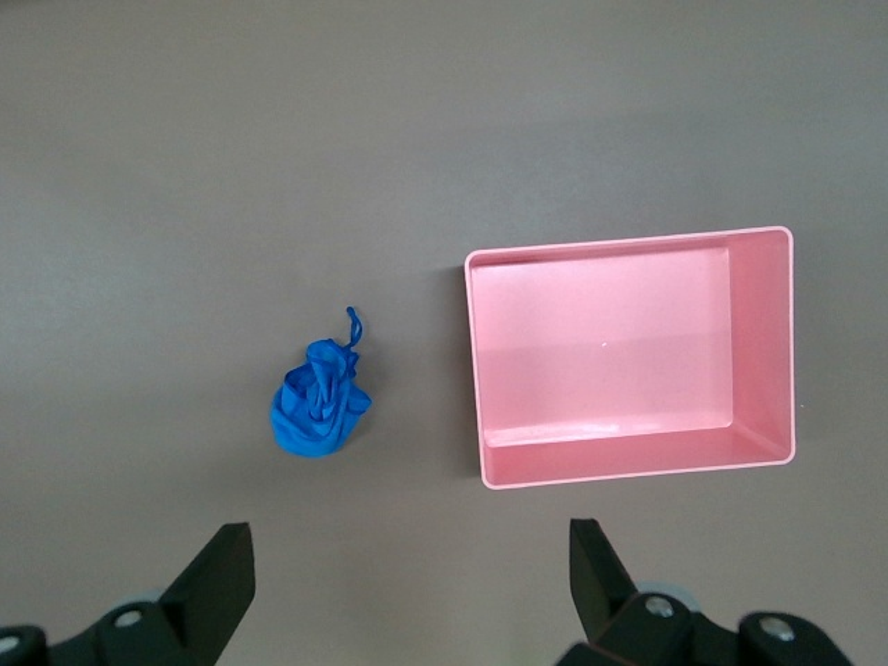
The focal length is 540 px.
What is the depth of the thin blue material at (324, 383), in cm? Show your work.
Actual size: about 8.6 cm
Opposite edges: (301, 366), (364, 411)
Apparent size = sqrt((364 - 301)^2 + (411 - 366)^2) = 77 px
Depth = focal length * actual size / apparent size = 540 * 8.6 / 77 = 60.3 cm
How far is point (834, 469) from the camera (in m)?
0.640
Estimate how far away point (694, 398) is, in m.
0.628
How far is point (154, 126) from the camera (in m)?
0.589
